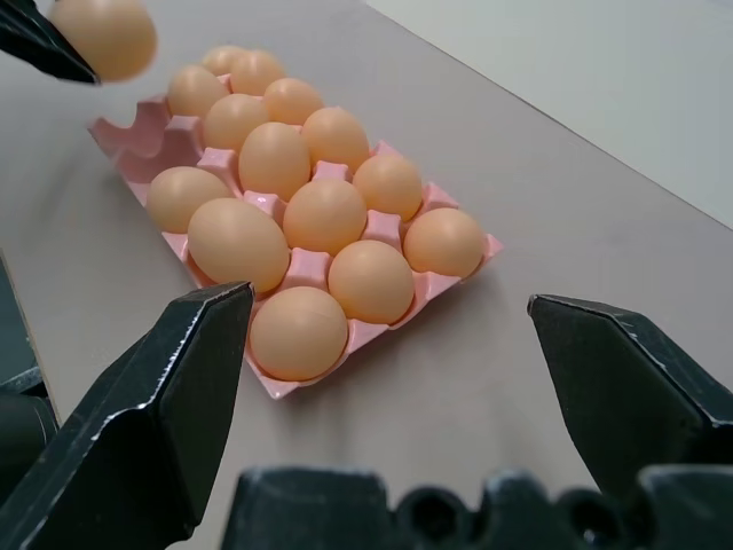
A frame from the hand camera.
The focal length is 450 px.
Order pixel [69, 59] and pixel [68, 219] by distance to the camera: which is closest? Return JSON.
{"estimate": "pixel [69, 59]"}
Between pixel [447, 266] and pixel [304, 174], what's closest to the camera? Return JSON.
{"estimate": "pixel [447, 266]"}
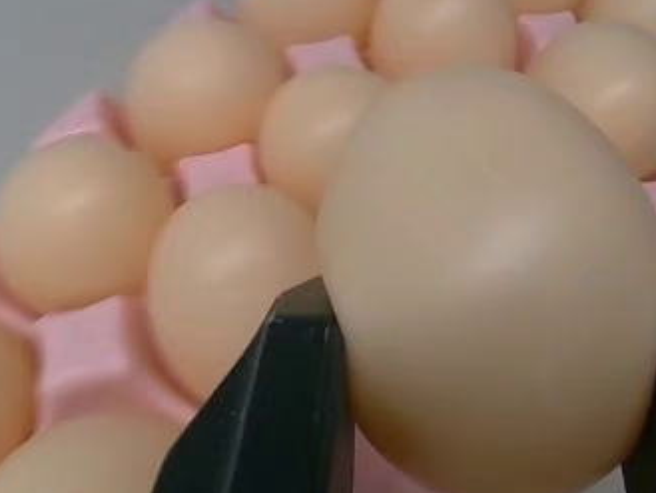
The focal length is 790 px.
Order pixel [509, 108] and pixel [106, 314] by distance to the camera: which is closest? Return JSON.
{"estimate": "pixel [509, 108]"}
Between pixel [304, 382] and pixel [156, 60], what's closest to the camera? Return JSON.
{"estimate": "pixel [304, 382]"}
